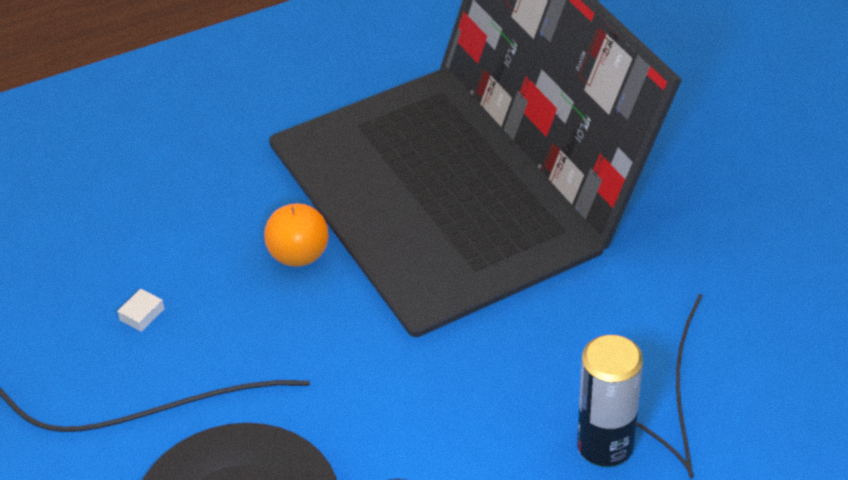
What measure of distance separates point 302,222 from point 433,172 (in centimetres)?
18.5

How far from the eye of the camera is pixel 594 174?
1.59 metres

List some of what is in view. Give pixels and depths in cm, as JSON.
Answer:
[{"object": "can", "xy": [609, 400], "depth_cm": 134.4}, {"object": "block", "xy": [141, 310], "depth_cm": 155.5}]

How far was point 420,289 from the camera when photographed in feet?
5.14

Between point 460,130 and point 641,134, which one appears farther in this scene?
point 460,130

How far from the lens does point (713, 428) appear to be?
4.746ft

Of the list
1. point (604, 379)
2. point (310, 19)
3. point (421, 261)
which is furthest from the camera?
point (310, 19)

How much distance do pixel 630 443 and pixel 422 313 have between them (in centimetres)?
26.1

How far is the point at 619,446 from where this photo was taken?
1.40 metres

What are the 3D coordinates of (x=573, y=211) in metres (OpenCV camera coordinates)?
(0.159, -0.030, 1.630)

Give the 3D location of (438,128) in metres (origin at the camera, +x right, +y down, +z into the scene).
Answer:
(0.016, -0.126, 1.733)

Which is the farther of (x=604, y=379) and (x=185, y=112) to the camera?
(x=185, y=112)

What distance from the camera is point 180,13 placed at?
3.39 metres

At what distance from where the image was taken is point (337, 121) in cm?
174.9

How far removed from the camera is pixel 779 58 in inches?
71.54

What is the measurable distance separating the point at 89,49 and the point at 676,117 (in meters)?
1.88

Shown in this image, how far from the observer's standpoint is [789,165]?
1690 mm

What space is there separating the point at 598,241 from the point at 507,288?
0.377ft
